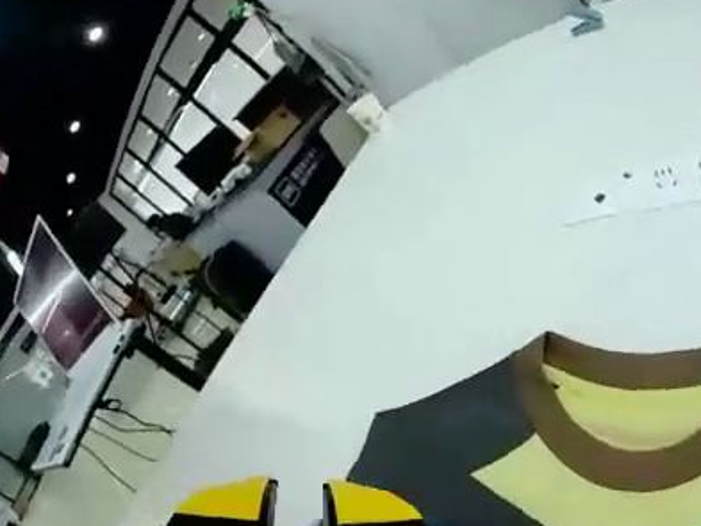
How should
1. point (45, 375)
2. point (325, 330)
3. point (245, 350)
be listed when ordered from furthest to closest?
point (45, 375) > point (245, 350) > point (325, 330)

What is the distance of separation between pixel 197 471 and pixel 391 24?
7.938 feet

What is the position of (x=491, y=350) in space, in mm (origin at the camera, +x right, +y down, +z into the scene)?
(95, 55, 234)

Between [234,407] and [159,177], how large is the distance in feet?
17.883

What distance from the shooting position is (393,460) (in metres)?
0.211

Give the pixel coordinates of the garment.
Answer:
(587, 521)

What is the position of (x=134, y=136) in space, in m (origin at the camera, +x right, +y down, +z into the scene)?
(-2.921, -1.890, 4.465)

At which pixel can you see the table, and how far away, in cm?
(462,236), 34.5 cm

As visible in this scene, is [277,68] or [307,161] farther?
[277,68]

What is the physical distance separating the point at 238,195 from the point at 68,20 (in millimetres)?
2368

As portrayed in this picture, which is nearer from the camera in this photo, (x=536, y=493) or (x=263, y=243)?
(x=536, y=493)

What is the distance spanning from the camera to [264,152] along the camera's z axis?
2.087m

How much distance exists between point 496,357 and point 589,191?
0.162 metres

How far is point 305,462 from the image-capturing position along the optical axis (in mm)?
263

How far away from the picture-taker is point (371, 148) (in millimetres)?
748

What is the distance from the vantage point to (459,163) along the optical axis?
0.449 metres

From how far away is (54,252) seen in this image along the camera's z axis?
0.481 meters

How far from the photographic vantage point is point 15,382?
3.605 metres

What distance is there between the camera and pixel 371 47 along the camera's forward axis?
212.8 cm
